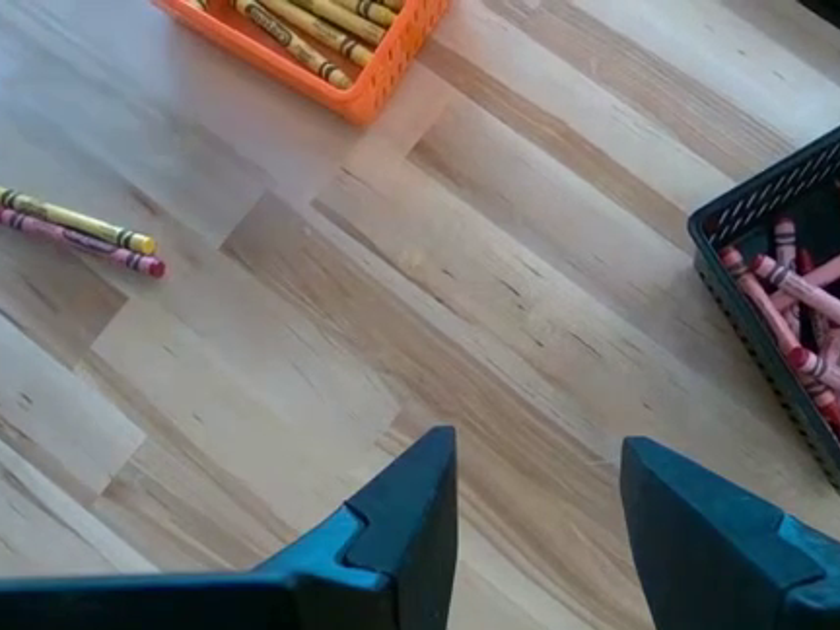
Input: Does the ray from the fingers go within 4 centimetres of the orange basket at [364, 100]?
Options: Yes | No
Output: No
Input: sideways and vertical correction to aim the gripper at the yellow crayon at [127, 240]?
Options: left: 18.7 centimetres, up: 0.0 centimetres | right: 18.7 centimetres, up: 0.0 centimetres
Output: left: 18.7 centimetres, up: 0.0 centimetres
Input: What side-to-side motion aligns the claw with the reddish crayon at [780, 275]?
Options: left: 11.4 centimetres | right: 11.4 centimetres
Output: right: 11.4 centimetres
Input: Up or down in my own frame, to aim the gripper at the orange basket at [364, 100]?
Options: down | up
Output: up
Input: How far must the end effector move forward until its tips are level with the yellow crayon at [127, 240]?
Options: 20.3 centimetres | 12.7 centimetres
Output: 20.3 centimetres
